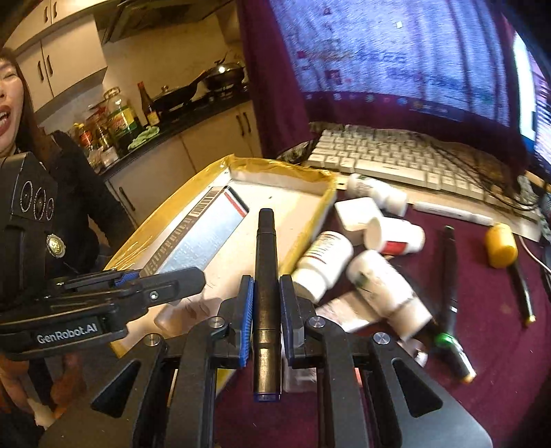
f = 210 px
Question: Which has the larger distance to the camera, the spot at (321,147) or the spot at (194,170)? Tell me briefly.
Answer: The spot at (194,170).

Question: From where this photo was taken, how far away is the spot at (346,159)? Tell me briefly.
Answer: Close to 11.2 inches.

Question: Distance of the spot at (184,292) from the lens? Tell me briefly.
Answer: Roughly 4.8 inches.

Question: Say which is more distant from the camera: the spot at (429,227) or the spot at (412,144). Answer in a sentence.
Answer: It would be the spot at (412,144).

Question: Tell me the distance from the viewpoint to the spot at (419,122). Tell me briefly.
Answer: Depth: 9.6 inches.

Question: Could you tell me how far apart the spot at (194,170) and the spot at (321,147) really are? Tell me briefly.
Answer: About 31.3 inches, straight-line.

